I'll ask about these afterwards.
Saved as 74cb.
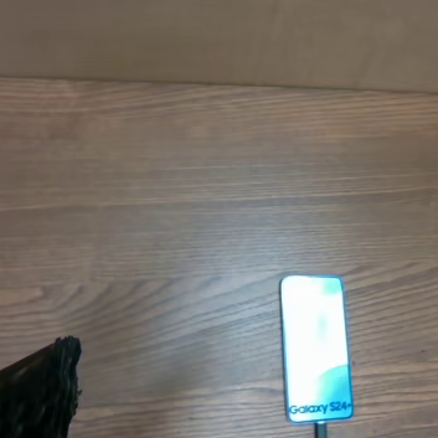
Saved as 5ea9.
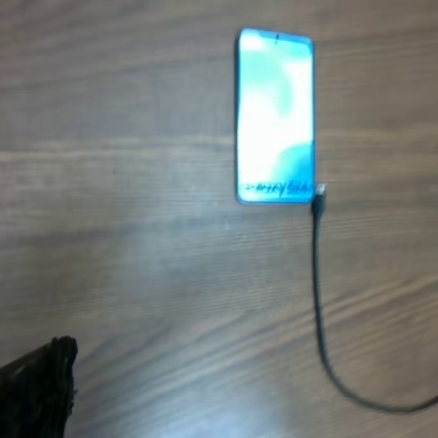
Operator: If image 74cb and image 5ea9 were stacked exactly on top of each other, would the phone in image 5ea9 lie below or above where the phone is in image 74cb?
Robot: above
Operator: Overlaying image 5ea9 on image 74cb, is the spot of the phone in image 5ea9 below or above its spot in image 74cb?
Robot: above
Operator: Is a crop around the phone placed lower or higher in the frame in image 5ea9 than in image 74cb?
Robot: higher
